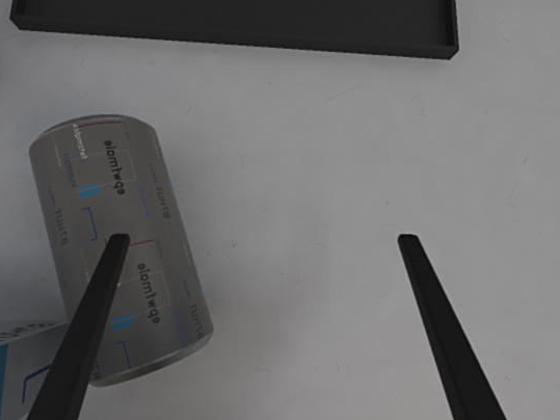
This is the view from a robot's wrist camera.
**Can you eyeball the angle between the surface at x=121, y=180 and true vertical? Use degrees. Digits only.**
66

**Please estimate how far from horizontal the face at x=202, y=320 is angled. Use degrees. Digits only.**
67

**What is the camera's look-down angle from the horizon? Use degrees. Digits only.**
78

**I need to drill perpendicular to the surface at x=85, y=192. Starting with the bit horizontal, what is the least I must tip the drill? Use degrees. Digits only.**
87

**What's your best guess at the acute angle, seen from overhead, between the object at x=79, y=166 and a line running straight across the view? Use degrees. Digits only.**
71

